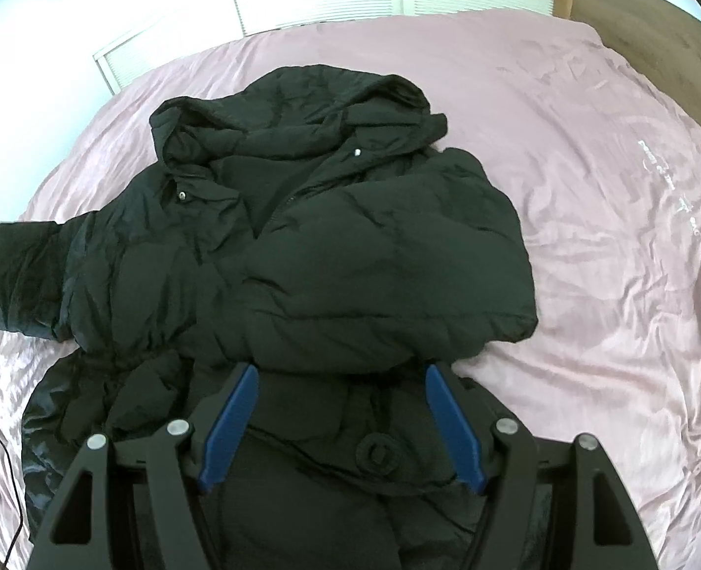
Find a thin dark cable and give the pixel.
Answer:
(7, 452)

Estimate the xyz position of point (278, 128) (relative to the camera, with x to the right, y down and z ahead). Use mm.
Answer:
(-95, -211, 365)

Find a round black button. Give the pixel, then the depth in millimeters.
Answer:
(381, 453), 177 millimeters

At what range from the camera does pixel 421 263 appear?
211 mm

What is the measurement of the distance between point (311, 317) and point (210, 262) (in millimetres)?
142

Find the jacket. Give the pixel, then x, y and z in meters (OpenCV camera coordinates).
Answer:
[347, 259], at (-0.003, -0.018, 0.224)

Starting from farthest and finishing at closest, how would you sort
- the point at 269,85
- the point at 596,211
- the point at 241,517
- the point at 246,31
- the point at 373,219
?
the point at 246,31, the point at 269,85, the point at 596,211, the point at 373,219, the point at 241,517

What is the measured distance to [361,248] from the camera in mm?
226

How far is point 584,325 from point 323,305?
0.846 ft

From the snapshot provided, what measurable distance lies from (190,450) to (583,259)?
38.8 centimetres

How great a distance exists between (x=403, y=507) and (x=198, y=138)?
0.47m

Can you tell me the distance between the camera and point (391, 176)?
32.0 centimetres

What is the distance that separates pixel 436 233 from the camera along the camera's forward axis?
222 mm

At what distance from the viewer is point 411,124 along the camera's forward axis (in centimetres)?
31.0

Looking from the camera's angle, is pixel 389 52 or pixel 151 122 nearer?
pixel 151 122

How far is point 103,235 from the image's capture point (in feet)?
1.04

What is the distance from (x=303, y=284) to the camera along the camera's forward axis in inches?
8.98

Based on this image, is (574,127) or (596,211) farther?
(574,127)

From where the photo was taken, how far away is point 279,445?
0.18 meters

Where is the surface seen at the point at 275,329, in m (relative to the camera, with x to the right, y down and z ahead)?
(-0.055, 0.032, 0.217)
